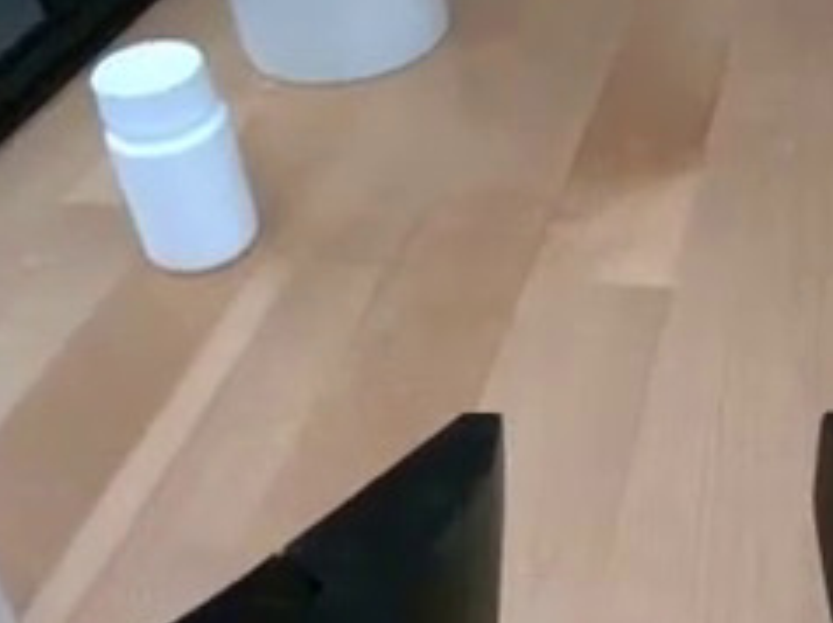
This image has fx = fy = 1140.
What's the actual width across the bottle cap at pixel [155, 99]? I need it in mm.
34 mm.
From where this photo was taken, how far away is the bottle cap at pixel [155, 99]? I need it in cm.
34.6 cm.
